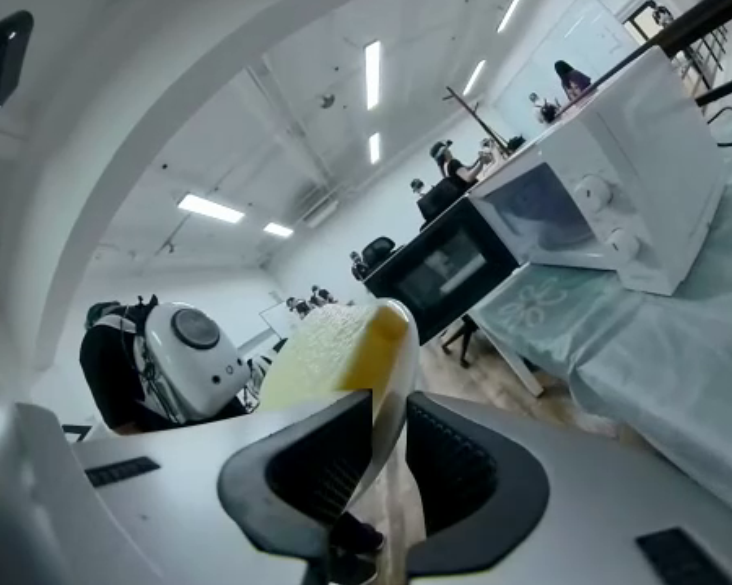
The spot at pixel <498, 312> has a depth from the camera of 51.3 cm.
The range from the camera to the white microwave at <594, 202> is 19.0 cm.
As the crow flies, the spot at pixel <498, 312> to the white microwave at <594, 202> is 35.9 cm.
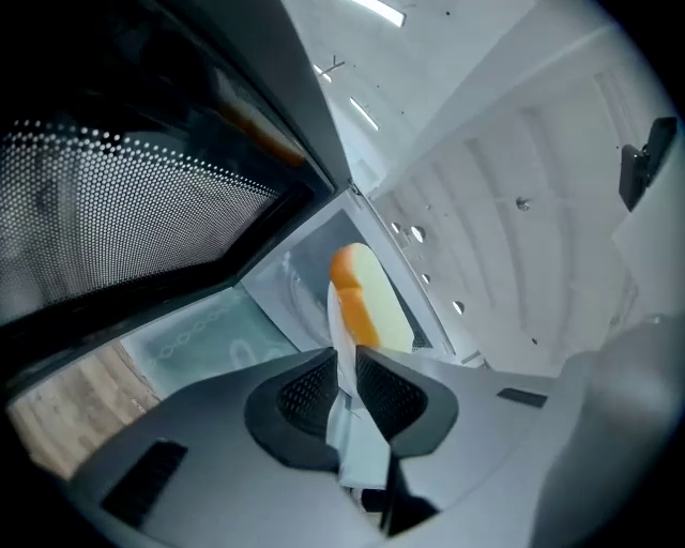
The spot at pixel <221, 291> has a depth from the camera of 21.9 cm.
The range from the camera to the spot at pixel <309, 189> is 14.3 cm.
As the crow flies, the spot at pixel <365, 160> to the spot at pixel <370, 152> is 25.3 cm.
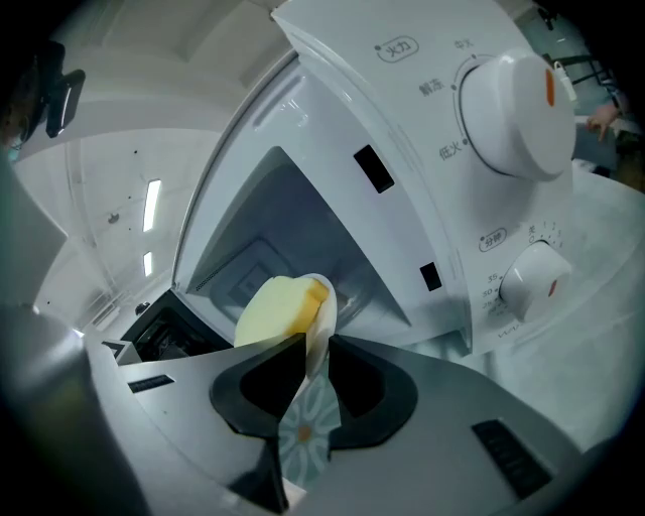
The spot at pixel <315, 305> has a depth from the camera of 12.0 cm.
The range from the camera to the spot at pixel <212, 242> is 13.0 cm.
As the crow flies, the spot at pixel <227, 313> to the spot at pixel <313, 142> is 31.4 cm.
